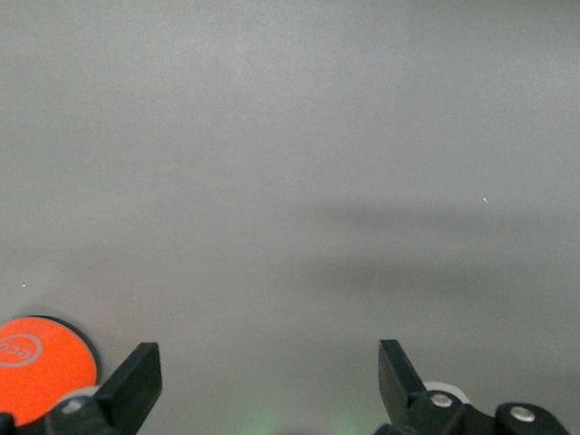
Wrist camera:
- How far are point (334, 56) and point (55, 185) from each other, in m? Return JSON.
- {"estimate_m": 0.443}
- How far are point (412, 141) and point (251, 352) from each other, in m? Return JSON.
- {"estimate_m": 0.412}
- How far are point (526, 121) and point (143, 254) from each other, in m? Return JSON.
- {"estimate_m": 0.576}
